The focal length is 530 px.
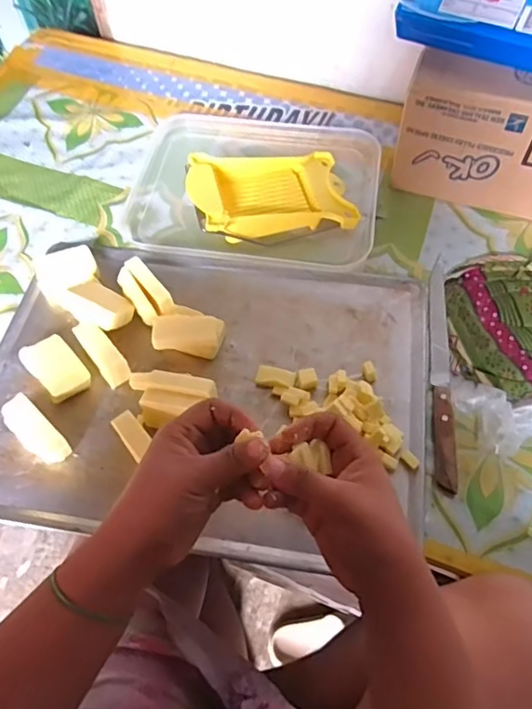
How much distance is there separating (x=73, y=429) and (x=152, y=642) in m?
0.215

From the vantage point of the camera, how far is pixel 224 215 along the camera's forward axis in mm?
605

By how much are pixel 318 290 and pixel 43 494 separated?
1.178 ft

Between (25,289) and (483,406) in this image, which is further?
(25,289)

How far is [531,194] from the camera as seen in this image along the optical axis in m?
0.622

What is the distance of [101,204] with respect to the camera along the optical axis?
687 mm

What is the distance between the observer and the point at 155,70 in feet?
2.690

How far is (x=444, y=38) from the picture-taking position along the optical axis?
560mm

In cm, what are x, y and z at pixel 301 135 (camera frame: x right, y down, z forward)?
(5.0, -30.8, 74.6)

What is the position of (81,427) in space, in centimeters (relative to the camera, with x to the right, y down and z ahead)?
(-18.8, 7.4, 53.9)

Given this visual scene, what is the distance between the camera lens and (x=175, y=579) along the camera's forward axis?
24.25 inches

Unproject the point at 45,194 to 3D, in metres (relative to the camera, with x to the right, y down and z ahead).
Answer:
(-0.288, -0.208, 0.692)

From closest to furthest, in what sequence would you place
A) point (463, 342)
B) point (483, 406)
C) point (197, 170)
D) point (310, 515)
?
point (310, 515) < point (483, 406) < point (463, 342) < point (197, 170)

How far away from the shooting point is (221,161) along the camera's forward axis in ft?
2.202

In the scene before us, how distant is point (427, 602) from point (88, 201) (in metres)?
0.604

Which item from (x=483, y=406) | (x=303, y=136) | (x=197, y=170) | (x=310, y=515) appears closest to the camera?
(x=310, y=515)

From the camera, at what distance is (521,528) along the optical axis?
1.543ft

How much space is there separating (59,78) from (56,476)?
2.079ft

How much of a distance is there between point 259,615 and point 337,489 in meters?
0.931

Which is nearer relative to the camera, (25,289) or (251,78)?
(25,289)

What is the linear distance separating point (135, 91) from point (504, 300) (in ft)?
2.018

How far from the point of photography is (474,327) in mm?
568

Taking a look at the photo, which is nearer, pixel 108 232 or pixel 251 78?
pixel 108 232
